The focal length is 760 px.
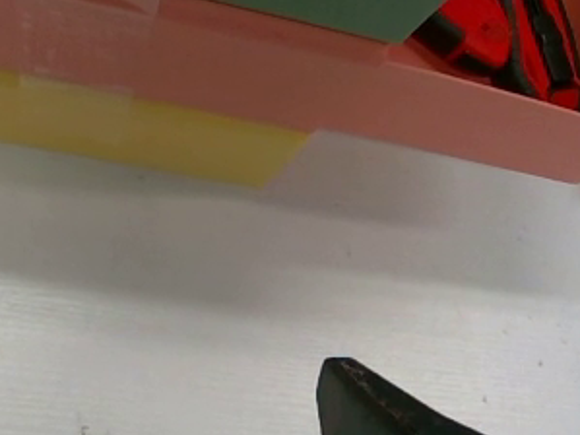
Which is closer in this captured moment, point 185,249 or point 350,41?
point 350,41

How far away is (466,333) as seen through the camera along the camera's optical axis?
1.326ft

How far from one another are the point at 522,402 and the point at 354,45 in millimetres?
234

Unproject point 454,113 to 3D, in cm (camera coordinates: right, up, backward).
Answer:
(6.0, 3.8, -30.2)

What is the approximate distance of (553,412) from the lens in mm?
409

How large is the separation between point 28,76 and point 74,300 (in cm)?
10.9

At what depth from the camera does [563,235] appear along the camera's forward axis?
44.1 cm

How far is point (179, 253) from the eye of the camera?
36.2cm

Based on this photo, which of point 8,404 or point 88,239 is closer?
point 8,404

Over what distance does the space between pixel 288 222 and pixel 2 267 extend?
0.142 meters

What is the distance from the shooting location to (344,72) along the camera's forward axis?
268 mm

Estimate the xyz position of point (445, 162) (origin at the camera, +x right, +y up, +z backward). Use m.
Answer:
(0.081, 0.028, -0.429)

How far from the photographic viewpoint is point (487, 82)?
0.362m

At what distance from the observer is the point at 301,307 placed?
37.6 centimetres

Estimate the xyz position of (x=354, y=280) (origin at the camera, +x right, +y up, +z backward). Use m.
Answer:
(0.031, -0.032, -0.391)

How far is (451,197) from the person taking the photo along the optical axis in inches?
16.68

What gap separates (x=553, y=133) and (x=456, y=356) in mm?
132

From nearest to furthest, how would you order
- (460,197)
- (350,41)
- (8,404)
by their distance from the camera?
(350,41)
(8,404)
(460,197)

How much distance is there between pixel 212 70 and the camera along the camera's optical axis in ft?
0.888

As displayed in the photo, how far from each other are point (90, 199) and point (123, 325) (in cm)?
6.3

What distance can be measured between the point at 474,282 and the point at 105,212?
0.195 meters

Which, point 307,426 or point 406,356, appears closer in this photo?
point 307,426

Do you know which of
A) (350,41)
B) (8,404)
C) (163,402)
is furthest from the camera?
(163,402)
